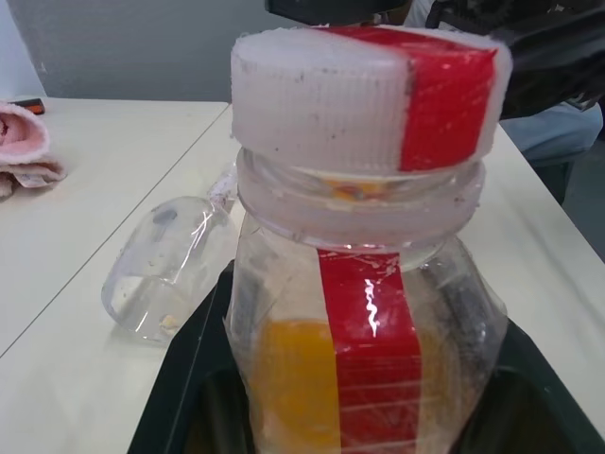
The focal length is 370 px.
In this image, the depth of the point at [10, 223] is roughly 34.7 centimeters.
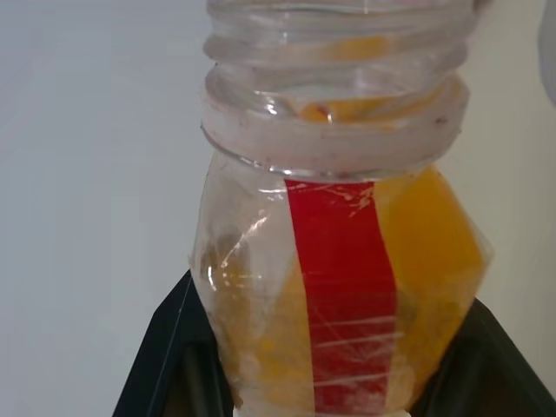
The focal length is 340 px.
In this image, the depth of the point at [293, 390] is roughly 6.4 centimeters.
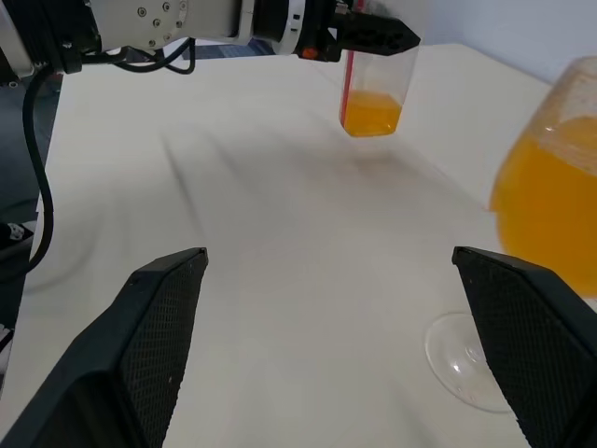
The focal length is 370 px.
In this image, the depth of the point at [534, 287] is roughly 7.1 centimeters.
